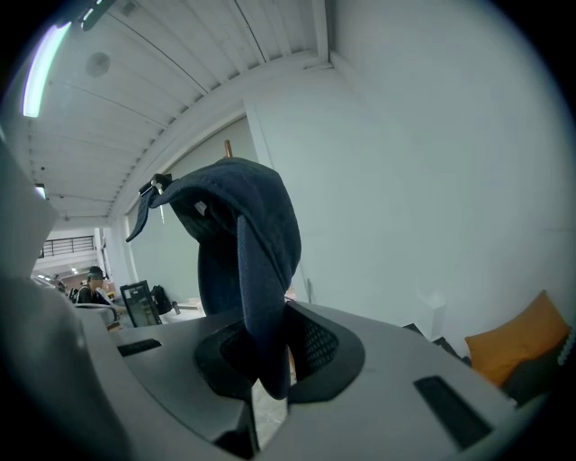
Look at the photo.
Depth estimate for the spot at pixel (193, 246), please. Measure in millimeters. Somewhere near 1375 mm.
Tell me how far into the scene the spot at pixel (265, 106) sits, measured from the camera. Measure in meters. About 0.936 m from the camera.
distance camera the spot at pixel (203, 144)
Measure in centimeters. Estimated at 123.0 cm.
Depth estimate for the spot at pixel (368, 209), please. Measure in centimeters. The camera is 82.3 cm from the spot at pixel (368, 209).
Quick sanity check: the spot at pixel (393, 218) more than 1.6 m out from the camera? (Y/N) N.
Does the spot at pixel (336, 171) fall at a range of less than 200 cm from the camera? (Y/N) Y.
